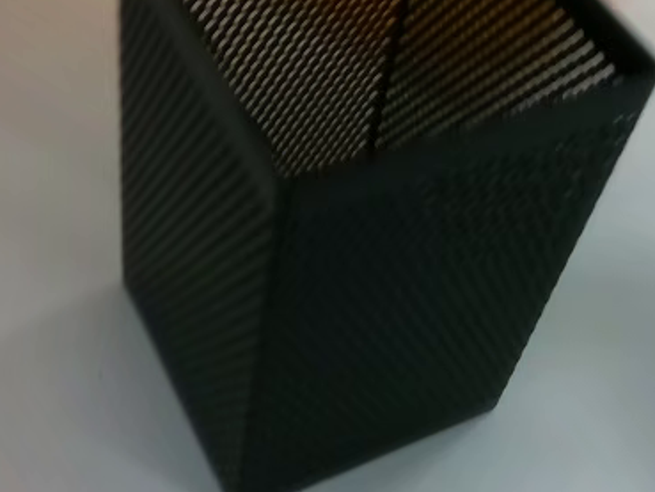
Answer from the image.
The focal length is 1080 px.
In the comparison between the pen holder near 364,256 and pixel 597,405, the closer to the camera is the pen holder near 364,256.
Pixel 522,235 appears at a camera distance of 20.4 centimetres.
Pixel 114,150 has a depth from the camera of 30.1 centimetres.
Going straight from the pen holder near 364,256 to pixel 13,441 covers 10.7 centimetres.
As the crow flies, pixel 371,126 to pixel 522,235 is 7.2 centimetres.
